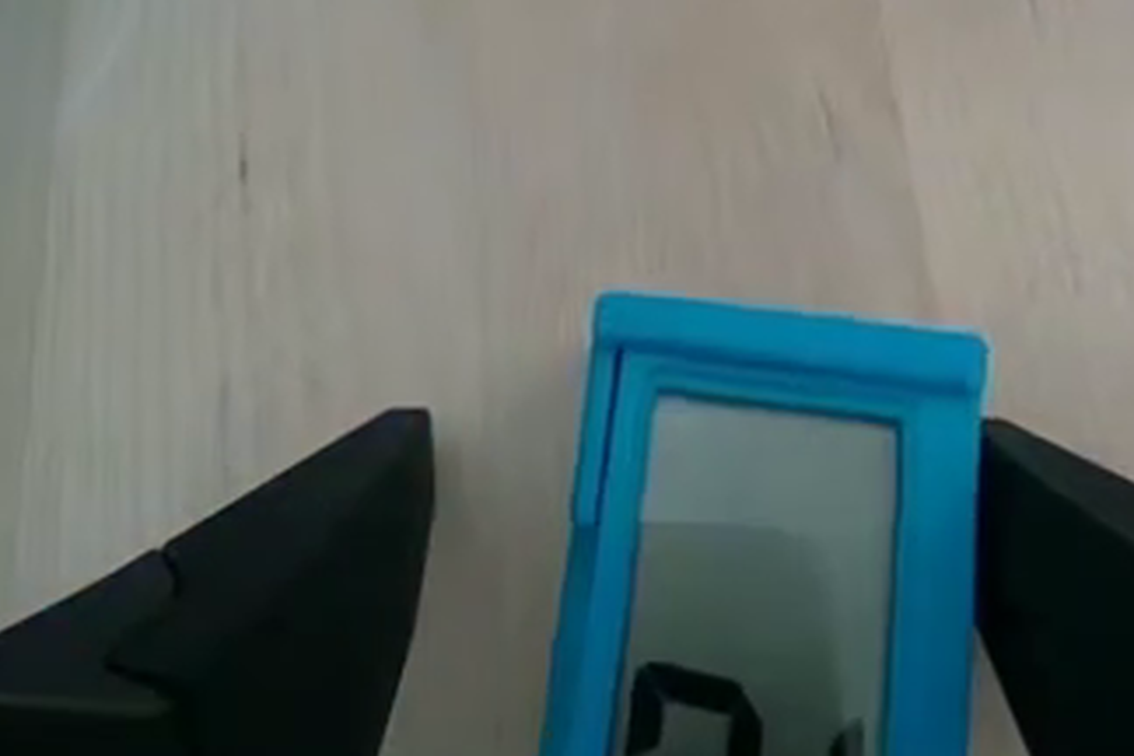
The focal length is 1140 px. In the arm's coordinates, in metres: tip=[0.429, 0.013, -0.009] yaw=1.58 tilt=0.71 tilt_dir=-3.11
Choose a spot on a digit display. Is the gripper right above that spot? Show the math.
Digit display: at (768, 624)
Where the gripper would land: (688, 464)
Gap right in the picture: about 0.005 m
Gap up in the picture: about -0.016 m
Picture right, in the arm's axes = (cos(yaw), sin(yaw)) = (cos(1.58), sin(1.58)) = (-0.009, 1.000)
Picture up, in the arm's axes = (-sin(yaw), cos(yaw)) = (-1.000, -0.009)
Move = gap right * picture right + gap up * picture up = 0.005 * (-0.009, 1.000) + (-0.016) * (-1.000, -0.009) = (0.016, 0.005) m
New position = tip + move = (0.429, 0.013) + (0.016, 0.005) = (0.445, 0.018) m
Distance to move = sqrt(0.016^2 + 0.005^2) = 0.017 m
Lined up (within 0.02 m)? 0.017 < 0.02, so yes
